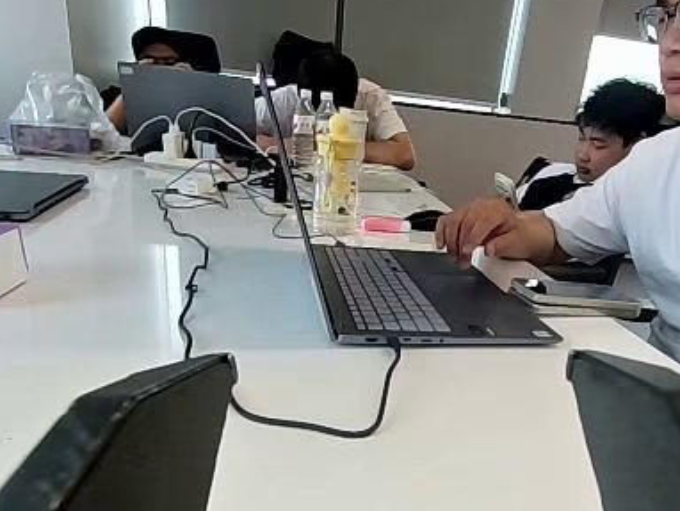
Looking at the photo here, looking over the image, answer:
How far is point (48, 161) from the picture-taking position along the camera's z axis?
1354mm

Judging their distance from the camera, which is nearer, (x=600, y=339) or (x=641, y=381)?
(x=641, y=381)

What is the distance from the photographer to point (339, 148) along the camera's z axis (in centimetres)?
94.3

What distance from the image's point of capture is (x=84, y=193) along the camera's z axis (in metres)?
1.04

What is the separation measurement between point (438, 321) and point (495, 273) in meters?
0.26

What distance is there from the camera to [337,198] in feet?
3.18

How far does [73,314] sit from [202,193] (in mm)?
615

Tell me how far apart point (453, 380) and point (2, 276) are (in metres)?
0.44

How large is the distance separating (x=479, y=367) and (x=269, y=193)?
825 millimetres

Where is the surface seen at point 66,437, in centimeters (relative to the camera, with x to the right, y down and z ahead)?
(-3.2, 2.2, 6.7)

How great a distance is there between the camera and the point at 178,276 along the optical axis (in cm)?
65.6

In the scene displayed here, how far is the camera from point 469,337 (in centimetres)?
52.6

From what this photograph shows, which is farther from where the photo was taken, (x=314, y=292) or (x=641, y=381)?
(x=314, y=292)

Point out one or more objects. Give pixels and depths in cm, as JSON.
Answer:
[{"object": "open laptop", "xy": [376, 291], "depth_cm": 63.2}]

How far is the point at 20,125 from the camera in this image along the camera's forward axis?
4.742 feet

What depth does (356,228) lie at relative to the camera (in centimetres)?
99.5

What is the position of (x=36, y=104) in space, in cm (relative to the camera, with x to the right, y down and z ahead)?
(-76.1, -37.2, 155.6)

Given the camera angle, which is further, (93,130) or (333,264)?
(93,130)
